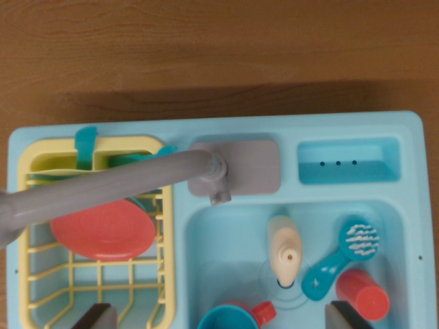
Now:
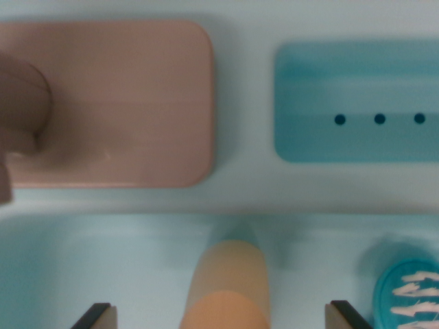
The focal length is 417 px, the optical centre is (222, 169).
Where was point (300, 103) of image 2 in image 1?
[305, 157]
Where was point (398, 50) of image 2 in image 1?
[342, 141]
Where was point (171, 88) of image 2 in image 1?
[266, 162]
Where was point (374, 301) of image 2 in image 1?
[339, 237]
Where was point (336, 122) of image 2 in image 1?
[321, 165]
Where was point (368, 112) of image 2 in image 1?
[334, 160]
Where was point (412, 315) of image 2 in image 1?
[354, 241]
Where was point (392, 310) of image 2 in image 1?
[346, 240]
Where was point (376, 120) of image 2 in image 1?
[337, 164]
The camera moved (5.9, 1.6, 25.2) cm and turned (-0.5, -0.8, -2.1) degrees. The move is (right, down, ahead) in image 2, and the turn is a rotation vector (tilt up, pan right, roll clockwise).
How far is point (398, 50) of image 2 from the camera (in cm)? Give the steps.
In image 1: (342, 141)
Lens distortion: small
Corrected for the turn = (342, 141) rotated by (0.5, 0.8, 2.1) degrees = (349, 142)
Shift in y = 142 - 50 = 92 px
Pixels from centre = 142 - 169 = -27 px
Depth = (focal length * move down - pixels from centre * move ahead) / shift = (417 * 1.6 - (-27) * 25.2) / 92 = (667.2 - (-680.4)) / 92 = 1347.6 / 92 = 14.6 cm
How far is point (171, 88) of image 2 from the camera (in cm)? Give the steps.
In image 1: (266, 162)
Lens distortion: small
Corrected for the turn = (266, 162) rotated by (0.5, 0.8, 2.1) degrees = (272, 160)
Shift in x = 272 - 171 = 101 px
Pixels from centre = 272 - 222 = 50 px
Depth = (focal length * move right - pixels from centre * move ahead) / shift = (417 * 5.9 - 50 * 25.2) / 101 = (2460.3 - 1260) / 101 = 1200.3 / 101 = 11.9 cm
